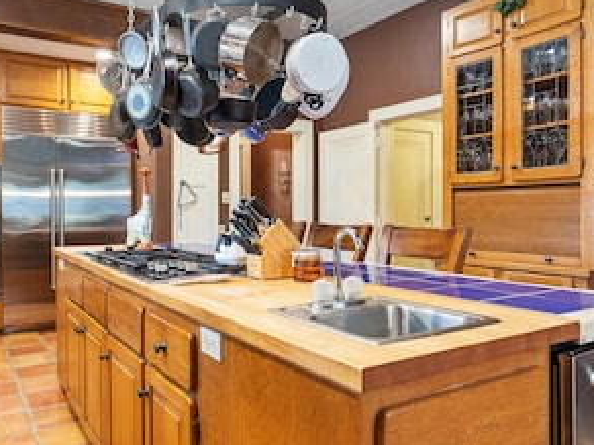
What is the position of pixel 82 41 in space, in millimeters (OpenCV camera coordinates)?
(-1755, -1461, 3833)

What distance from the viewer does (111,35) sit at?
3896 millimetres

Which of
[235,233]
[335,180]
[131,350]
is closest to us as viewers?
[131,350]

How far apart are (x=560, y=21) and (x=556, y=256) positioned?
1.33m

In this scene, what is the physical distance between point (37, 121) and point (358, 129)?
114 inches

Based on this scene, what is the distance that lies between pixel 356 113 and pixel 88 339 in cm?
354

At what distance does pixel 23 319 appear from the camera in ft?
13.5

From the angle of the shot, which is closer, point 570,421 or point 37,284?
point 570,421

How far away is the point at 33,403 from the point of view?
2.73 m

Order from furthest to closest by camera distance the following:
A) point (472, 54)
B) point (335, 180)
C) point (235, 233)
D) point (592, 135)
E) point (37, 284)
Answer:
point (335, 180), point (37, 284), point (472, 54), point (592, 135), point (235, 233)

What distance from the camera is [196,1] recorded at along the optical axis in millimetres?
1639

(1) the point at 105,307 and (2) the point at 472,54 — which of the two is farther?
(2) the point at 472,54

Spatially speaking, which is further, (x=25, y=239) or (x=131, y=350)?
(x=25, y=239)

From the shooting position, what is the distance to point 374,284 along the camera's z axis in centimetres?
165

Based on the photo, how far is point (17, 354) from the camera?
359 cm

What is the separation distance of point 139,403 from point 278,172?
203 inches

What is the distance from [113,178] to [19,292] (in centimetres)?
129

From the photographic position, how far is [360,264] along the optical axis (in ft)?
7.27

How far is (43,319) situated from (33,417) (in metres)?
1.88

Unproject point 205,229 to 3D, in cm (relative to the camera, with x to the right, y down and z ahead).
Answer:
(-93, 7, 480)

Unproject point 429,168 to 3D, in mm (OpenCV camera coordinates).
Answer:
(1324, -571, 5460)

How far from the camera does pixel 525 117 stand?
3.22 meters

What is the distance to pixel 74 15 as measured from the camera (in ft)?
12.2
